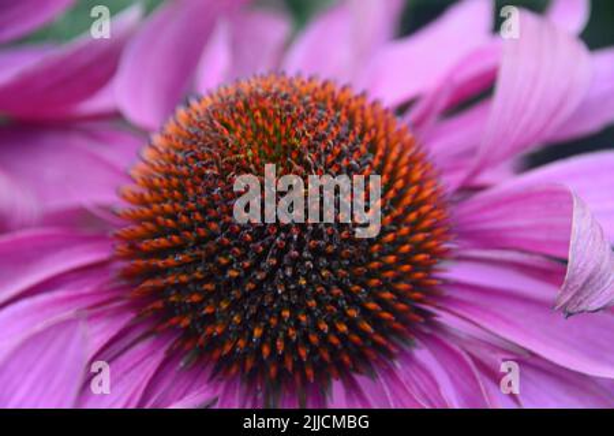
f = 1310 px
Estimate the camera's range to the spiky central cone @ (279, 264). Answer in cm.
13.0 centimetres
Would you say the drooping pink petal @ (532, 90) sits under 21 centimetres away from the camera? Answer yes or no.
yes
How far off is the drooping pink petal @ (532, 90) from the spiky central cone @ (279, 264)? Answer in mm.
35 millimetres
